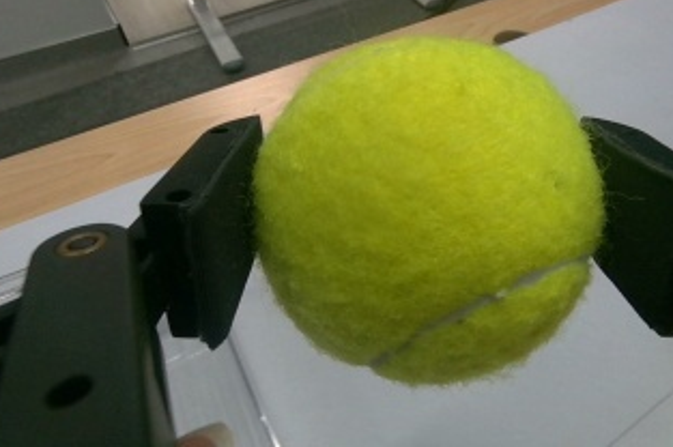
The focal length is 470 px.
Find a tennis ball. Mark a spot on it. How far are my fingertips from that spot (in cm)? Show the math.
Where the fingertips would meet: pixel (409, 169), depth ≈ 10.8 cm
Tennis ball: pixel (428, 181), depth ≈ 7.6 cm
Ahead = object depth − fingertip depth = 7.6 − 10.8 = -3.2 cm
Right of the fingertips ≈ 0.2 cm
Down from the fingertips ≈ 0.3 cm
Total distance = √(ahead² + right² + down²) = √((-3.2)² + 0.2² + 0.3²) = 3.2 cm
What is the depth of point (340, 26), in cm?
174.7
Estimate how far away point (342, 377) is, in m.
0.252
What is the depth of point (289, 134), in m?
0.089
